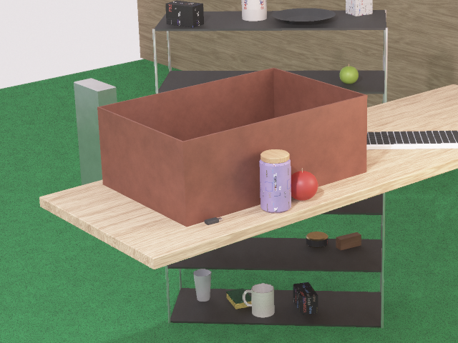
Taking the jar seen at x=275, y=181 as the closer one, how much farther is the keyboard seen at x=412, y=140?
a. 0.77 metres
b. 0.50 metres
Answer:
b
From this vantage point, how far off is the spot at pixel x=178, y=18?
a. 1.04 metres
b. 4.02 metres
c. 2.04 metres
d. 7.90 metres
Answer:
b
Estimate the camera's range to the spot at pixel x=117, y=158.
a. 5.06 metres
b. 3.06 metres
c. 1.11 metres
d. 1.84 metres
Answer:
b
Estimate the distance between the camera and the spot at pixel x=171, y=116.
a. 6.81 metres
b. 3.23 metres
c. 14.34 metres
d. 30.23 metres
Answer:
b
